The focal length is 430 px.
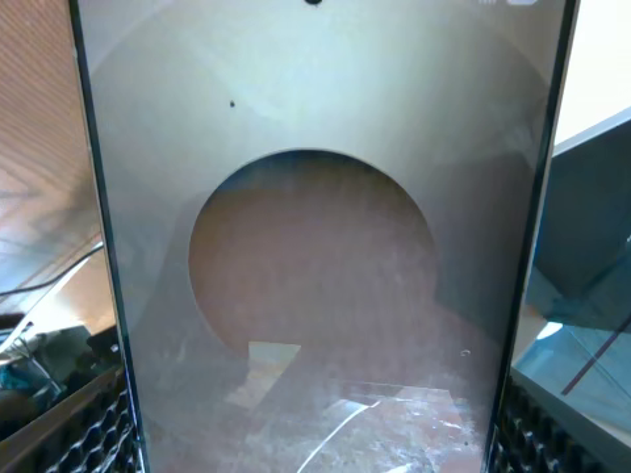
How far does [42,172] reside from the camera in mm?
417

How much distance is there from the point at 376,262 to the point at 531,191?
0.029m

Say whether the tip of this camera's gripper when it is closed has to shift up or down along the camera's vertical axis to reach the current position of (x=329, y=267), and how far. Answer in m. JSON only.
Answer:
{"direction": "up", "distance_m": 0.028}

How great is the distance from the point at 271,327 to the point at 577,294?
1123mm

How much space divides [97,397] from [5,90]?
0.319m

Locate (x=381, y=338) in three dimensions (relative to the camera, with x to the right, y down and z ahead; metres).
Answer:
(0.013, 0.019, 0.081)

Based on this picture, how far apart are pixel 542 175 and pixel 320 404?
60 mm

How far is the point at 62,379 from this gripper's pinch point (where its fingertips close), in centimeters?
47.1

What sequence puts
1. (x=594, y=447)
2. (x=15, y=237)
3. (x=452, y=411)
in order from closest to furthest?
(x=594, y=447) < (x=452, y=411) < (x=15, y=237)

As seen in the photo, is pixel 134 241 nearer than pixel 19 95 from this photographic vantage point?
Yes

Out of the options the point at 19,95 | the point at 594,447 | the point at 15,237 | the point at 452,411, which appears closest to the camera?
the point at 594,447

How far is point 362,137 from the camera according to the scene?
70 mm

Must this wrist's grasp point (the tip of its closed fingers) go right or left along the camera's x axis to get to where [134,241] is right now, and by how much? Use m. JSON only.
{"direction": "left", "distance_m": 0.034}

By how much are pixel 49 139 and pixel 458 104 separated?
0.415 meters

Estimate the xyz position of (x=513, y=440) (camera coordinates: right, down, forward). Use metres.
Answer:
(0.042, 0.043, 0.089)

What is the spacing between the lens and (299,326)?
0.081 meters

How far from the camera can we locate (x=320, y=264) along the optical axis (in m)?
0.077

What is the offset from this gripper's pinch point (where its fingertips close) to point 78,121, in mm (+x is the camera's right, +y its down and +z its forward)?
(-218, -139, 298)

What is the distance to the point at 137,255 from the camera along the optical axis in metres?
0.079

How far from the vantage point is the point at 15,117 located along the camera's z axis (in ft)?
1.095

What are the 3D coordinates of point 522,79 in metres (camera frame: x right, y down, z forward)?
(0.033, -0.025, 0.066)

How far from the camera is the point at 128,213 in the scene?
0.077m

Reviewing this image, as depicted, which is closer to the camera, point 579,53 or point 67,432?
point 67,432

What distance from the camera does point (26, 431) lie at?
0.066 meters

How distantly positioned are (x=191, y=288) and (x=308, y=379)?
0.094 ft

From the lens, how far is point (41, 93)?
0.335 meters

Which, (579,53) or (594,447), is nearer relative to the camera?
(594,447)
